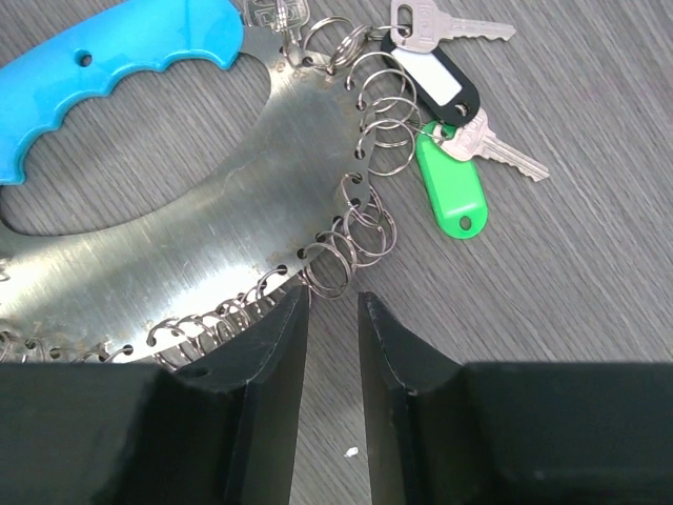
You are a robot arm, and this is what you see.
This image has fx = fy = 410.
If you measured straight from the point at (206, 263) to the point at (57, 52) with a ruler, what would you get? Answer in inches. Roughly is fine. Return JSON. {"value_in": 4}
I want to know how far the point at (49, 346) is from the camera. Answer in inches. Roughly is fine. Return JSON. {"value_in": 6}
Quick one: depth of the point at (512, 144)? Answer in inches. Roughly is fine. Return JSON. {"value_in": 7}
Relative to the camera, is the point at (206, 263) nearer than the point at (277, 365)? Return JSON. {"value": false}
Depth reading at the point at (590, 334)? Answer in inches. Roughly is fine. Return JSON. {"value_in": 7}
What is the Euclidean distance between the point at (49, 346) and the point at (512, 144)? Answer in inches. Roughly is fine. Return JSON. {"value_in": 8}
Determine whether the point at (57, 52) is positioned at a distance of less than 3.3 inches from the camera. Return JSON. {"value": false}
